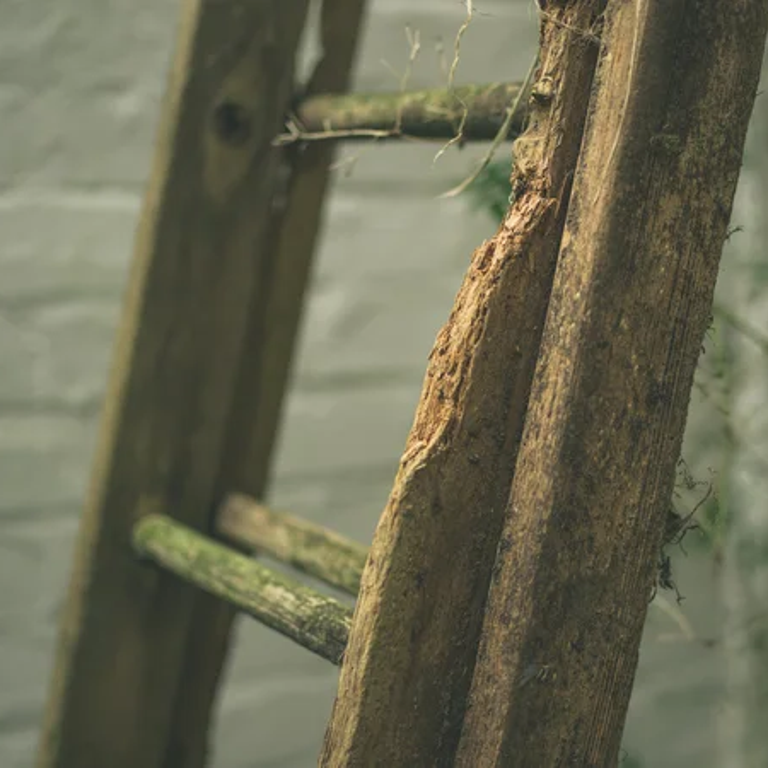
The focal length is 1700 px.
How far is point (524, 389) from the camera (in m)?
1.146
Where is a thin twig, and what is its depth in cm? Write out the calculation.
Location: (499, 133)
Edges: (453, 197), (538, 52)
Apparent span = sqrt((538 - 453)**2 + (197 - 52)**2) = 168 px
Physical span ~ 13.0 cm
Depth = focal length * physical span / apparent span = 1700 * 13.0 / 168 = 131.5 cm
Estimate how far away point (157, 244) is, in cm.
159.9
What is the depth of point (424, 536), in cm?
114.7
